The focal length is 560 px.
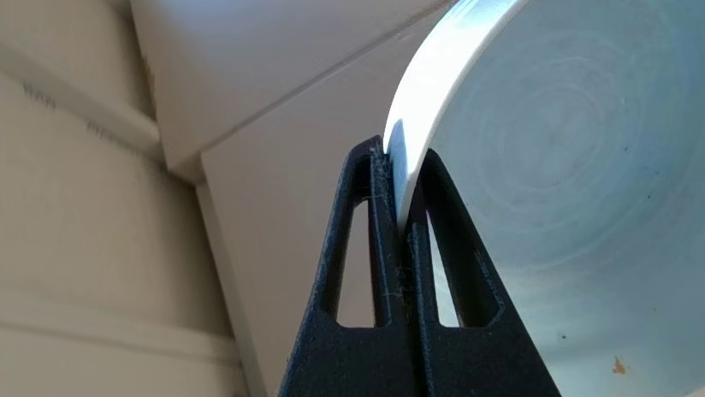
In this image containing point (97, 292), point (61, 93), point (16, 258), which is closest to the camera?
point (16, 258)

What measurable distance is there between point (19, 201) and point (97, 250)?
0.068 metres

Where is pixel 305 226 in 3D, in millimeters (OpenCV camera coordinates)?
(-36, 21, 420)

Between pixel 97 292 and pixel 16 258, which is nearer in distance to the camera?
pixel 16 258

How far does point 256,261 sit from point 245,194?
0.194 feet

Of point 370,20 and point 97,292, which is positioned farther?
point 370,20

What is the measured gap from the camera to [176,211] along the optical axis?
506 mm

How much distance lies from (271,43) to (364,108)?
4.92 inches

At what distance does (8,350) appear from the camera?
28.5 centimetres

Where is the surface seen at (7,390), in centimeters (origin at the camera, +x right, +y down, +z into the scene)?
(-17.4, 9.7, 27.6)

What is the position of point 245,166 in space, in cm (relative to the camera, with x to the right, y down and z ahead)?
(-8.9, -2.7, 45.9)

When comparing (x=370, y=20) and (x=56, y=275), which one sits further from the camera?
(x=370, y=20)

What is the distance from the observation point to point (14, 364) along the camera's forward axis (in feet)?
0.939

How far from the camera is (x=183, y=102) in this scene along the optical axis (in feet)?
1.693

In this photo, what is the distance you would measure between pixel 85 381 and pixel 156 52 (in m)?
0.346

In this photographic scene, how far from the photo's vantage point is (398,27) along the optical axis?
18.16 inches

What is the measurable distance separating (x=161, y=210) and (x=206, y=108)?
0.101 metres

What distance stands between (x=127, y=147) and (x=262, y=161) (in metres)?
0.132

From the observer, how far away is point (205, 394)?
39.5 centimetres

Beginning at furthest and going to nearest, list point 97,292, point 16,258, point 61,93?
point 61,93
point 97,292
point 16,258

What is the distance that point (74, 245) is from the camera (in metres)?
0.371

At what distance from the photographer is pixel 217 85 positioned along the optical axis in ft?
1.668

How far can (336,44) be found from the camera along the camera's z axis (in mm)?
476
